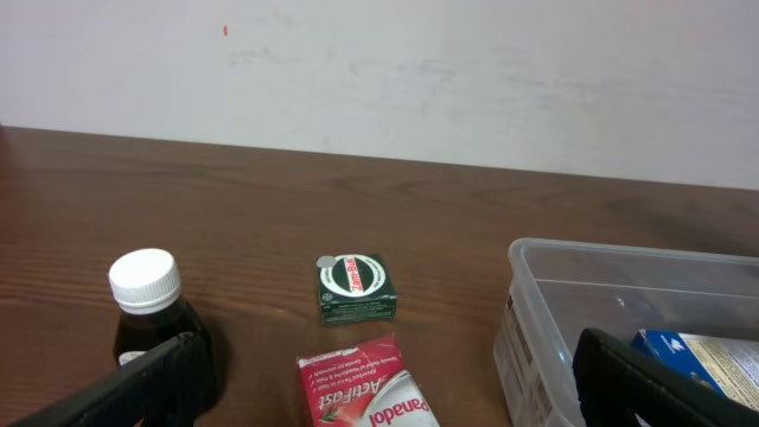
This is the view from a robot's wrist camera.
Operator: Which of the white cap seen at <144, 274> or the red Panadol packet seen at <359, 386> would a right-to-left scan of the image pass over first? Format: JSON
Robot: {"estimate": "the red Panadol packet"}
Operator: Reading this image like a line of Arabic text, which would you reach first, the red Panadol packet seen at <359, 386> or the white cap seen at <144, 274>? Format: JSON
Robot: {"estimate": "the red Panadol packet"}
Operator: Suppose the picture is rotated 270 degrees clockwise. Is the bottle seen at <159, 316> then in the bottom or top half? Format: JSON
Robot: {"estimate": "bottom"}
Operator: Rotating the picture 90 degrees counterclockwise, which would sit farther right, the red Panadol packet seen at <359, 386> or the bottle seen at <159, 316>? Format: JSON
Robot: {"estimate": "the red Panadol packet"}
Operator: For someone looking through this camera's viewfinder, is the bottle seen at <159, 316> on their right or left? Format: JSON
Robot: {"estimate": "left"}
